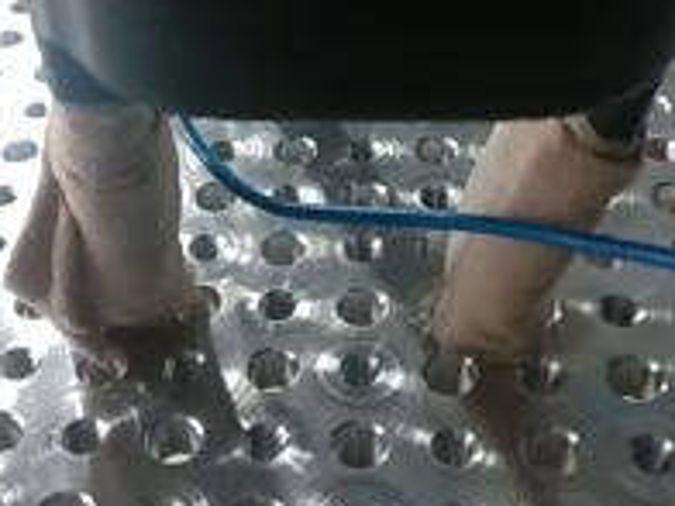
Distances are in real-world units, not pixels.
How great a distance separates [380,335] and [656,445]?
0.148ft

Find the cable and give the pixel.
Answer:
(559, 242)

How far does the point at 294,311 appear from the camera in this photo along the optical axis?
17.9 cm

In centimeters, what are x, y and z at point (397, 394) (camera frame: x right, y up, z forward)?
(0.9, -2.2, 16.6)

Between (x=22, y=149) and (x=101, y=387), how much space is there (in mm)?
68

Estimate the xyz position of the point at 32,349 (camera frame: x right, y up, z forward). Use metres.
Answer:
(-0.051, -0.016, 0.174)

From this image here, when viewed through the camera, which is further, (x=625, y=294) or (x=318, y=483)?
(x=625, y=294)

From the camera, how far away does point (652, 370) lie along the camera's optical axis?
0.556ft

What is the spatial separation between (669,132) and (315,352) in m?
0.089

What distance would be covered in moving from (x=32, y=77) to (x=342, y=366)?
110mm

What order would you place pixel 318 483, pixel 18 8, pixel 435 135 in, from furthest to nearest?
pixel 18 8 > pixel 435 135 > pixel 318 483

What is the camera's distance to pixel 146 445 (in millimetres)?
160

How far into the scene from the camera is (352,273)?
0.186 m

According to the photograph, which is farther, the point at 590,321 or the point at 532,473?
the point at 590,321

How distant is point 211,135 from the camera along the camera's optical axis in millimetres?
215

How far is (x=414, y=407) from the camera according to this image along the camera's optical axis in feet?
0.540

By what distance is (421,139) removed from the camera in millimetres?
212

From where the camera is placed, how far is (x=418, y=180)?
20.3 cm
